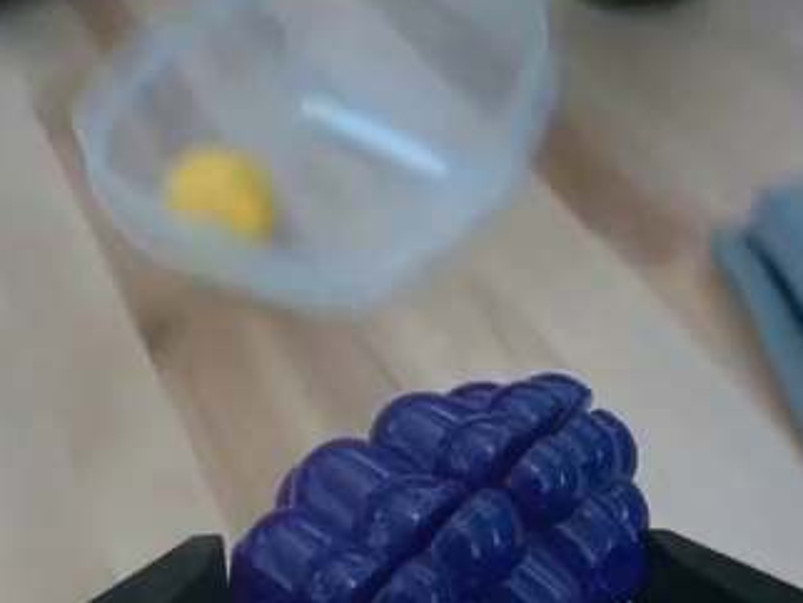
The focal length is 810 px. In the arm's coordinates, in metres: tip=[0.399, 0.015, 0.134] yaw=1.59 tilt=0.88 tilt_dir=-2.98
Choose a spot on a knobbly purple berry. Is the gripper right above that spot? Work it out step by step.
Knobbly purple berry: at (442, 589)
Going straight down, the gripper lands at: (434, 561)
Error right in the picture ≈ 0.002 m
Error up in the picture ≈ -0.008 m
Picture right, in the arm's axes = (cos(yaw), sin(yaw)) = (cos(1.59), sin(1.59)) = (-0.019, 1.000)
Picture up, in the arm's axes = (-sin(yaw), cos(yaw)) = (-1.000, -0.019)
Move = error right · picture right + error up · picture up = 0.002 · (-0.019, 1.000) + (-0.008) · (-1.000, -0.019) = (0.008, 0.002) m
Goal = tip + move = (0.399, 0.015) + (0.008, 0.002) = (0.407, 0.017) m
Distance to move = √(0.008² + 0.002²) = 0.008 m
Lined up (within 0.02 m)? 0.008 < 0.02, so yes
